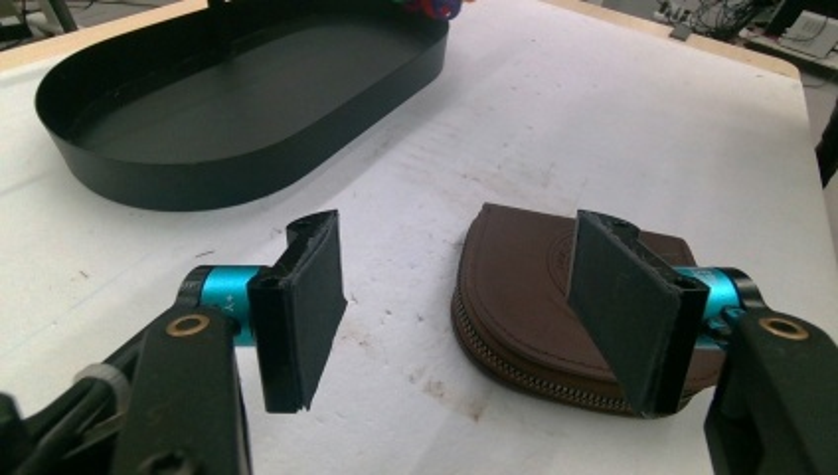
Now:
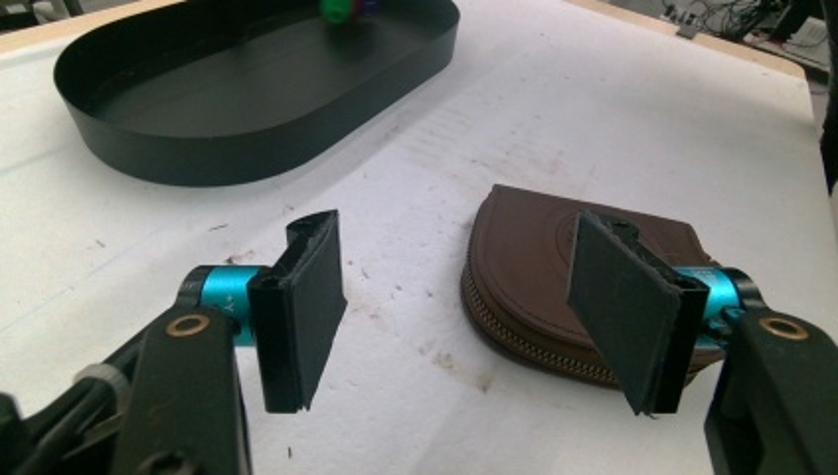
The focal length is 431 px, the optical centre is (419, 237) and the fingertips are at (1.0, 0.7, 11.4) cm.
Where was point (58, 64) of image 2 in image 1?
[40, 89]
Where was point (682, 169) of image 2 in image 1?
[676, 179]
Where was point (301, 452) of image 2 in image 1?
out of view
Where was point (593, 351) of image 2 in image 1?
[585, 377]
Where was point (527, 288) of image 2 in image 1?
[517, 313]
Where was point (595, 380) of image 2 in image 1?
[590, 406]
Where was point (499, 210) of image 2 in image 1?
[488, 230]
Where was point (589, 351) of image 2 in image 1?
[581, 378]
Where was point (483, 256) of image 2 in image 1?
[473, 277]
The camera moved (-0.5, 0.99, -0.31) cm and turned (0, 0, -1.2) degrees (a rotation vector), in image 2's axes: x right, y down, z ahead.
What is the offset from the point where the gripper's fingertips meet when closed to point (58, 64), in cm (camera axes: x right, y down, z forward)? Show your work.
Same point in image 1: (40, 89)
Lens distortion: small
Corrected for the turn = (40, 89) rotated by (0, 0, 1.2) degrees = (43, 81)
Disparity in y = 81 - 64 = 17 px
Pixels from centre = 81 - 237 = -156 px
Depth = (focal length * move down - pixels from centre * move ahead) / disparity = (431 * 0.99 - (-156) * (-0.31)) / 17 = (426.69 - 48.36) / 17 = 378.33 / 17 = 22.3 cm
Right of the camera ~ -18.9 cm
Down from the camera ~ -9.1 cm
From the fingertips = (right, down, depth) - fingertips = (-18.9, -9.1, 22.3) - (1.0, 0.7, 11.4) = (-19.9, -9.8, 10.9) cm
Between the fingers? no
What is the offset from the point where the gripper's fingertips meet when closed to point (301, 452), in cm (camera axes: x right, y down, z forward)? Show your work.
Same point in image 1: out of view, so can't triangulate
Depth by eye ~ 14.0 cm
Right of the camera = (x - centre x) * depth / focal length = (301 - 419) * 14.0 / 431 = -3.8 cm
Down from the camera = (y - centre y) * depth / focal length = (452 - 237) * 14.0 / 431 = 7.0 cm
From the fingertips = (right, down, depth) - fingertips = (-3.8, 7.0, 14.0) - (1.0, 0.7, 11.4) = (-4.8, 6.3, 2.6) cm
Between the fingers? no
